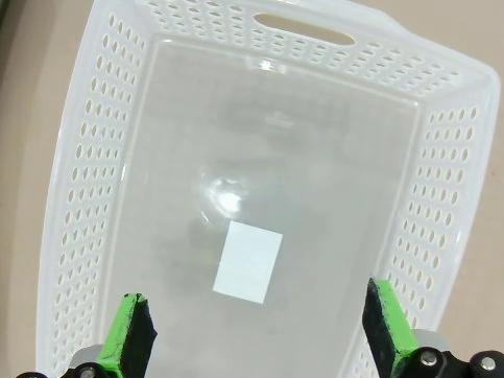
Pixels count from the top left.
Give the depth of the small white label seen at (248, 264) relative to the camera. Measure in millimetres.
255 millimetres

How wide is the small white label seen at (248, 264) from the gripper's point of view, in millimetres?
36 millimetres

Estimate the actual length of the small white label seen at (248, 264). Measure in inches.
2.0 inches

